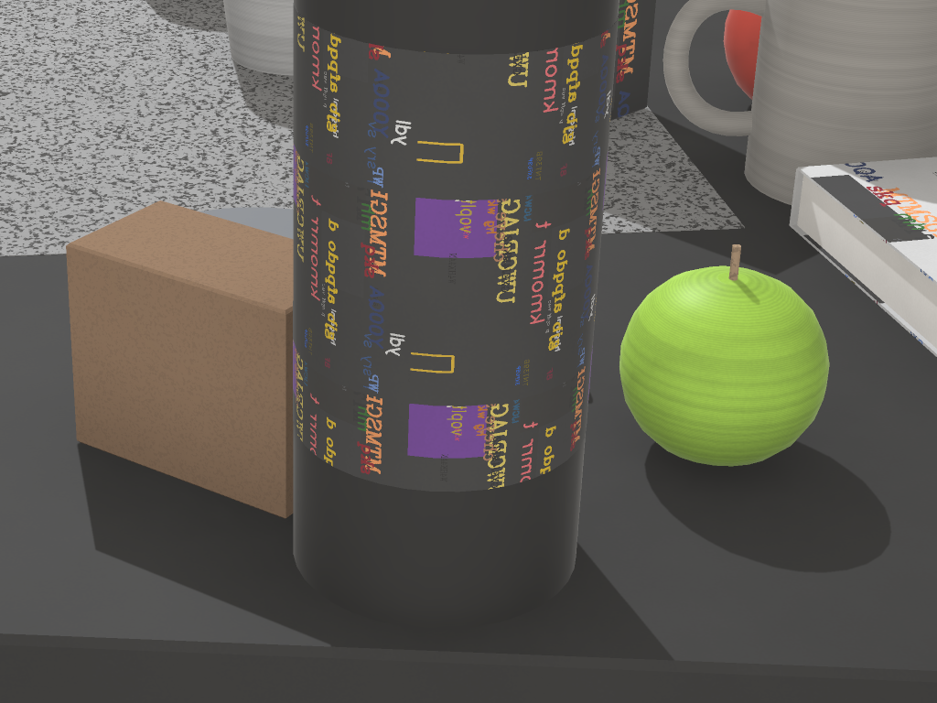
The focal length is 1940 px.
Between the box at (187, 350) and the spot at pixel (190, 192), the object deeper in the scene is the spot at pixel (190, 192).
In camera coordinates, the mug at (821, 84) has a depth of 28.6 inches.
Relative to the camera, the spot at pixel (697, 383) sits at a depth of 21.1 inches.
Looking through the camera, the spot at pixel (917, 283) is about 25.6 inches away.
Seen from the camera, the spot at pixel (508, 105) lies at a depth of 16.8 inches.
